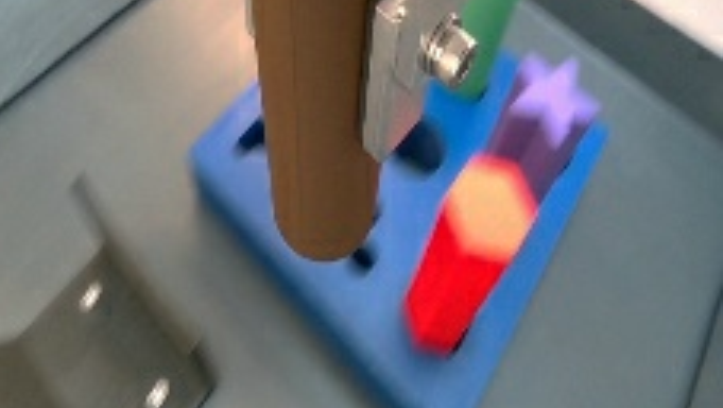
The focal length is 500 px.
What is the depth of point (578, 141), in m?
0.271
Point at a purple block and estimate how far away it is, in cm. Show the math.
Pixel: (546, 116)
Edge pixels: (511, 101), (577, 141)
Size in pixels = √((577 - 511)² + (141 - 101)²) = 77 px
Physical size ≈ 4.3 cm
Depth = focal length · physical size / size in pixels = 500 · 4.3 / 77 = 27.9 cm
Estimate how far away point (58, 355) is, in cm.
34.1
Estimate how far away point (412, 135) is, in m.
0.398
